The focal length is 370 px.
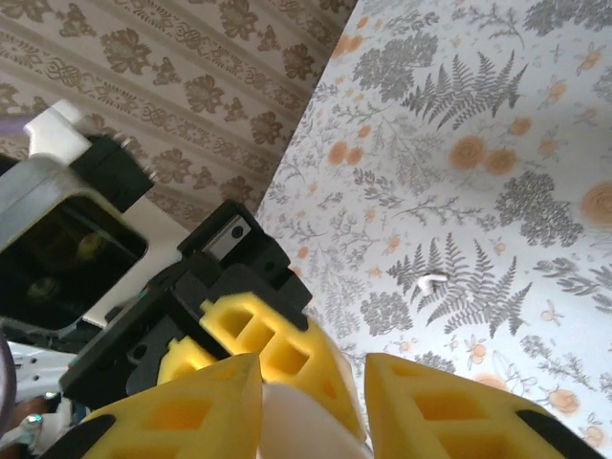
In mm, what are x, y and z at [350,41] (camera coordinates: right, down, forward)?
(72, -324, 642)

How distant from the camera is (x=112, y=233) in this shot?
0.12m

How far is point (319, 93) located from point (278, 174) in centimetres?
16.3

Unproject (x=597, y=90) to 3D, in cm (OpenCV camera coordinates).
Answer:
(26.0, -12.5, 33.3)

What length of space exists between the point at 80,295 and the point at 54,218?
3.2cm

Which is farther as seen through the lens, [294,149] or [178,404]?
[294,149]

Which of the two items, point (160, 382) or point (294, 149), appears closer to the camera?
point (160, 382)

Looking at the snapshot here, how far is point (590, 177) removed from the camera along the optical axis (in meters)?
0.32

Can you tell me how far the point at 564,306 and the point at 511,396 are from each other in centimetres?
29.7

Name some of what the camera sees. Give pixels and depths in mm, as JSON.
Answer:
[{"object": "counter", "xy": [535, 142], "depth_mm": 361}]

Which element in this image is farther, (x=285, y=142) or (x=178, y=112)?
(x=285, y=142)

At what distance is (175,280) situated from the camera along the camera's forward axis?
14.5cm

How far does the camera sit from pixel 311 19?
705 mm

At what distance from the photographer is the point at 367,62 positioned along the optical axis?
589 millimetres

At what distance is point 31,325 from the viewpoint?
110 millimetres

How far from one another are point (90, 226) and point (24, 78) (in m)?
0.58

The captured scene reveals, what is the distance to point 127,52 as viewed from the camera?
57.6 cm

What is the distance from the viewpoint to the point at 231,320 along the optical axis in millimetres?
132
